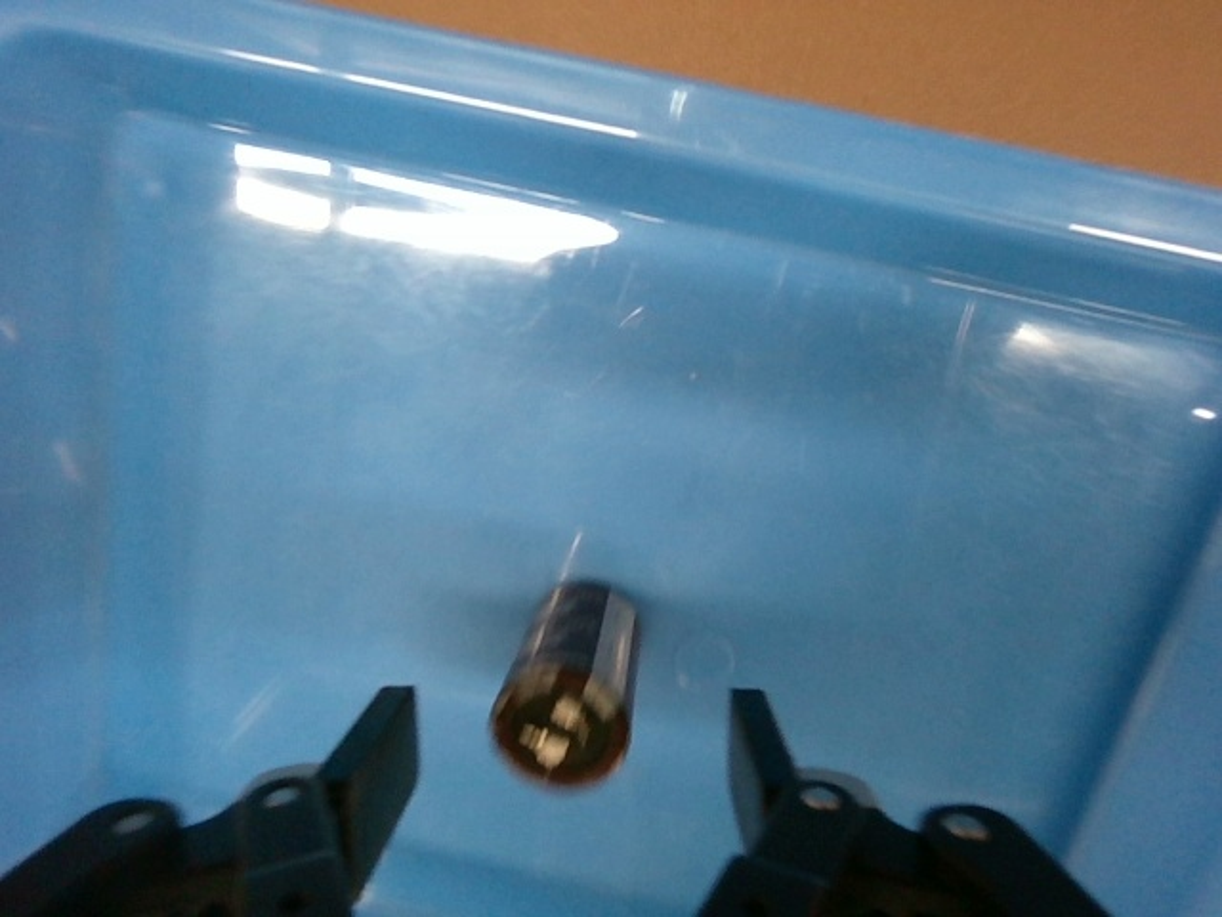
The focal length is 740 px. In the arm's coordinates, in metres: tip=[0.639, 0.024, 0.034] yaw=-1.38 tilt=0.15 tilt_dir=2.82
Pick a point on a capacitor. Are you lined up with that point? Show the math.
Capacitor: pixel (564, 684)
Where the gripper would land: (570, 746)
Gap right in the image ≈ 0.001 m
Gap up in the image ≈ 0.021 m
Image right, in the arm's axes = (cos(yaw), sin(yaw)) = (cos(-1.38), sin(-1.38)) = (0.190, -0.982)
Image up, in the arm's axes = (-sin(yaw), cos(yaw)) = (0.982, 0.190)
Move = gap right · image right + gap up · image up = 0.001 · (0.190, -0.982) + 0.021 · (0.982, 0.190) = (0.021, 0.003) m
New position = tip + move = (0.639, 0.024) + (0.021, 0.003) = (0.660, 0.027) m
Distance to move = √(0.021² + 0.003²) = 0.021 m
Lined up (within 0.02 m)? 0.021 ≥ 0.02, so no
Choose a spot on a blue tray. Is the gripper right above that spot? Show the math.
Blue tray: pixel (860, 383)
Where the gripper would land: (570, 746)
Gap right in the image ≈ 0.068 m
Gap up in the image ≈ 0.077 m
Image right, in the arm's axes = (cos(yaw), sin(yaw)) = (cos(-1.38), sin(-1.38)) = (0.190, -0.982)
Image up, in the arm's axes = (-sin(yaw), cos(yaw)) = (0.982, 0.190)
Move = gap right · image right + gap up · image up = 0.068 · (0.190, -0.982) + 0.077 · (0.982, 0.190) = (0.089, -0.052) m
New position = tip + move = (0.639, 0.024) + (0.089, -0.052) = (0.728, -0.028) m
Distance to move = √(0.089² + (-0.052)²) = 0.103 m
Lined up (within 0.02 m)? 0.103 ≥ 0.02, so no
